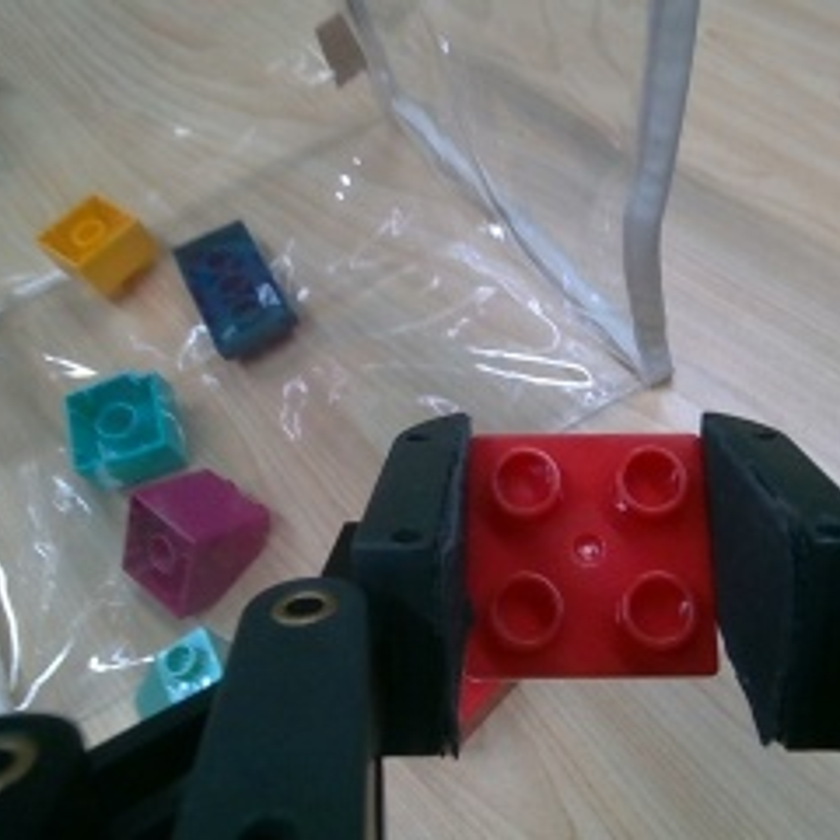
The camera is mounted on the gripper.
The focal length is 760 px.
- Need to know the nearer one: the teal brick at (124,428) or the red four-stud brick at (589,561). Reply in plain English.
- The red four-stud brick is the nearer one.
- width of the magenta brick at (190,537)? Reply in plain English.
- Maybe 4.0 cm.
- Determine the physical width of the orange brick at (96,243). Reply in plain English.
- Just about 3.9 cm.
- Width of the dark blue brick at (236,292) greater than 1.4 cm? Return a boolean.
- true
